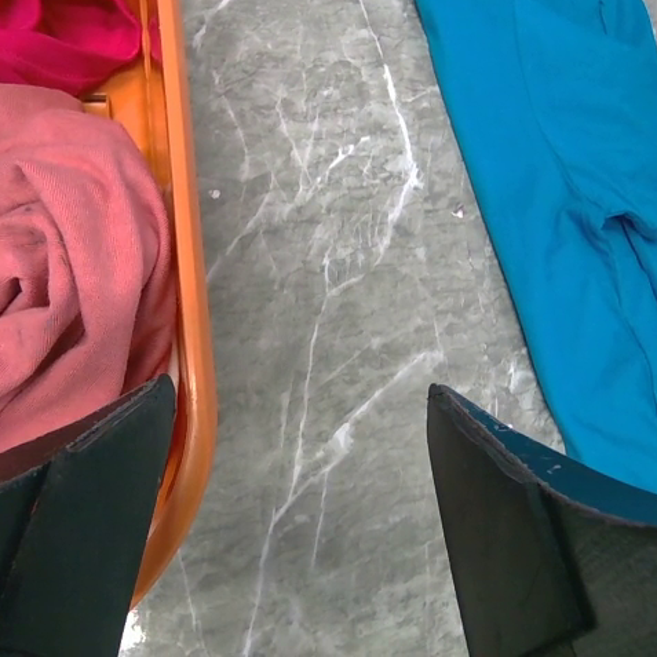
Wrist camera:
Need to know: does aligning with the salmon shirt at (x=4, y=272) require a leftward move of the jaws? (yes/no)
Yes
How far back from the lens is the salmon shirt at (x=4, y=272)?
0.150 metres
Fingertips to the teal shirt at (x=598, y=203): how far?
0.370 metres
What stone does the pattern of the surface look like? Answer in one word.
Marble
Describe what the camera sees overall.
An orange plastic container on the left holds crumpled salmon-pink and magenta cloths. A bright blue garment is spread out on the right, on a grey surface with white marble-like veins. Two dark gripper fingers reach in from the bottom corners.
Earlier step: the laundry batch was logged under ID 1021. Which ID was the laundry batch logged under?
ID 1021
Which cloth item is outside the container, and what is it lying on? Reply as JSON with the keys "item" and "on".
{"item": "blue garment", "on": "grey marbled surface"}
